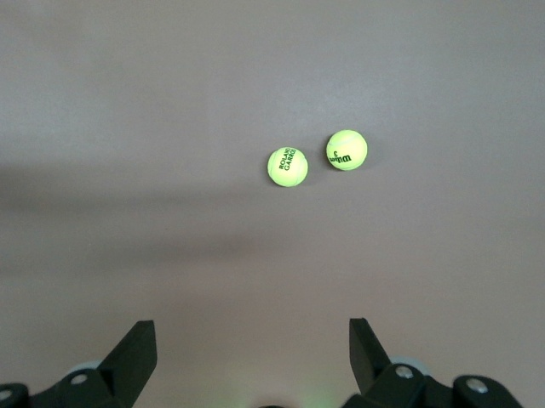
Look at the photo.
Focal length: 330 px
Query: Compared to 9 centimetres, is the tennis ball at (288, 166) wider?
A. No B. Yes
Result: A
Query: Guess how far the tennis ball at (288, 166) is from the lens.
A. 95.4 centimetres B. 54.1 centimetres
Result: B
